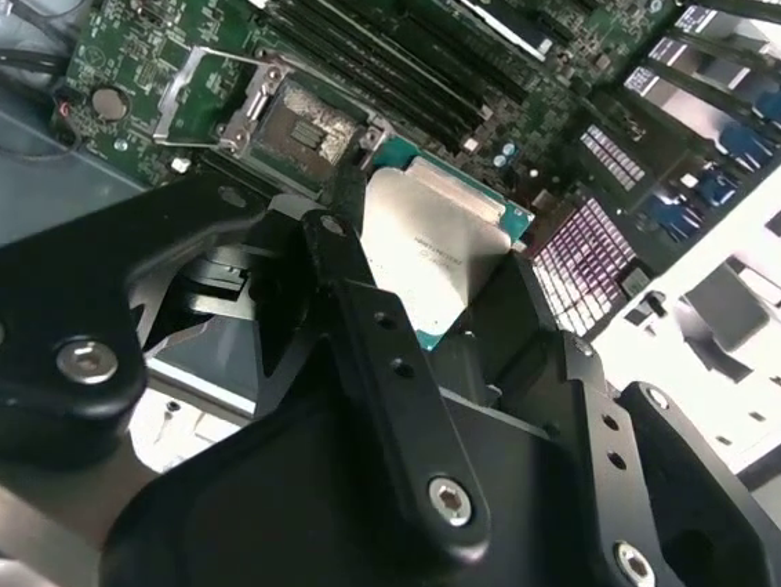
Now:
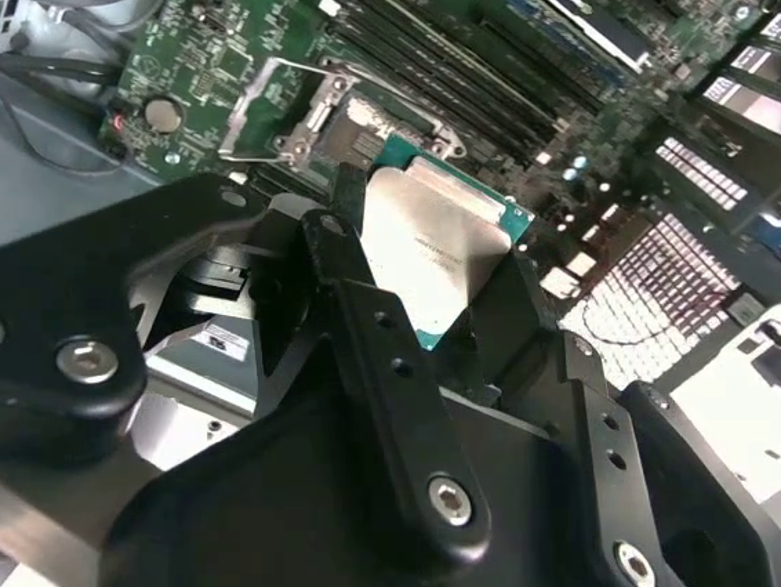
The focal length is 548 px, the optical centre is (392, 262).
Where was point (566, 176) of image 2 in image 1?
[496, 162]
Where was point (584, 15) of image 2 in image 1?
[483, 6]
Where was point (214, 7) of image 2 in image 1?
[152, 0]
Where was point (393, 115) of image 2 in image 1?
[328, 104]
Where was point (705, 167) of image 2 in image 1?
[616, 151]
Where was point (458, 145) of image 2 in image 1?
[392, 133]
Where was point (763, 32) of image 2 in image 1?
[677, 24]
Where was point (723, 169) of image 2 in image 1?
[629, 152]
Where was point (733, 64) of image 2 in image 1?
[650, 55]
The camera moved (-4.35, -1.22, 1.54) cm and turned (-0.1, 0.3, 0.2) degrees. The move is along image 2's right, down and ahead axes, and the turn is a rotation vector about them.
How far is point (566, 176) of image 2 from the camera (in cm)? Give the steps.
In image 1: (496, 162)
Lens distortion: small
Corrected for the turn = (496, 162) rotated by (0.1, -0.3, -0.2) degrees = (493, 161)
Parallax in x = 493 − 566 = -73 px
Pixels from centre = 493 − 392 = 101 px
Depth = (focal length × move right − pixels from centre × move ahead) / parallax = (548 × (-4.35) − 101 × 1.54) / (-73) = (-2383.8 − 155.54) / (-73) = -2539.34 / (-73) = 34.8 cm
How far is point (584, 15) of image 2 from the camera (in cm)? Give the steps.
In image 1: (483, 6)
Lens distortion: small
Corrected for the turn = (483, 6) rotated by (0.1, -0.3, -0.2) degrees = (479, 5)
Parallax in x = 479 − 584 = -105 px
Pixels from centre = 479 − 392 = 87 px
Depth = (focal length × move right − pixels from centre × move ahead) / parallax = (548 × (-4.35) − 87 × 1.54) / (-105) = (-2383.8 − 133.98) / (-105) = -2517.78 / (-105) = 24.0 cm
